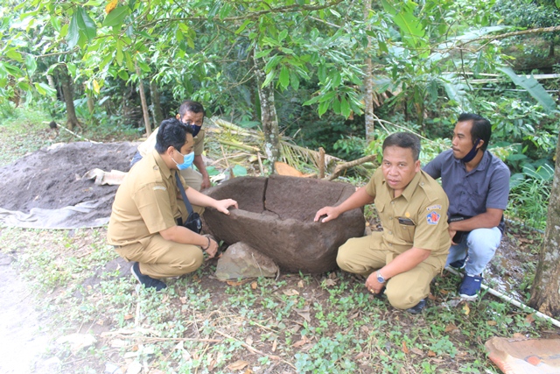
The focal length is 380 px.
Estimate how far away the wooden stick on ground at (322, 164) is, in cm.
463.7
